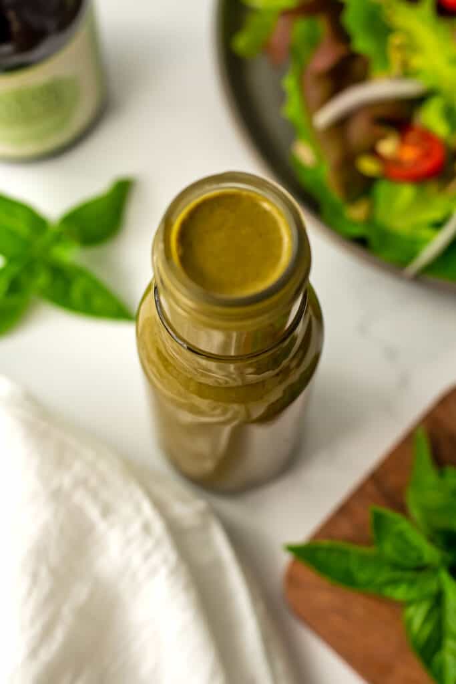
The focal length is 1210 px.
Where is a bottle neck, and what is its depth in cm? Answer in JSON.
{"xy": [230, 326], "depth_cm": 32.8}
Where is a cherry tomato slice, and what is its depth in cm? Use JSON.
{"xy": [416, 157], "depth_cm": 50.5}
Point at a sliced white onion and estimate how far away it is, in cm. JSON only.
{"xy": [366, 98], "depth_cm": 50.6}
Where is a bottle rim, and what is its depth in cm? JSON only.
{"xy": [225, 302], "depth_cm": 32.5}
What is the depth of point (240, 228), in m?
0.337
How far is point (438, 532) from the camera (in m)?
0.449
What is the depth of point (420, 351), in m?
0.511
